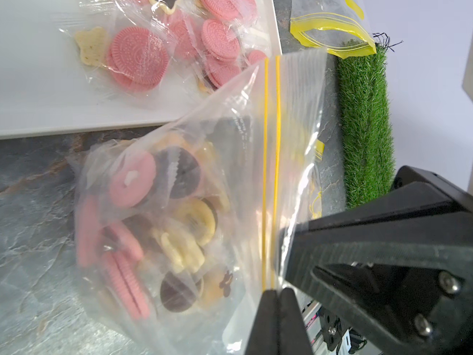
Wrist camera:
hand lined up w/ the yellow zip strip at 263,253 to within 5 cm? yes
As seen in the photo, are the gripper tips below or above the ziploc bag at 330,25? below
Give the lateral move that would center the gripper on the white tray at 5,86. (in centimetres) left: 17.3 cm
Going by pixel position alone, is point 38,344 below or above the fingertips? below
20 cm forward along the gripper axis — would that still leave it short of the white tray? no
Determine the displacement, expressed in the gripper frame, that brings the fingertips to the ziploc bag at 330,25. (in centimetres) right: 9.1 cm, then up: 10.0 cm, then forward: 36.3 cm
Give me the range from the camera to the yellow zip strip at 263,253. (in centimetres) about 8.8 cm
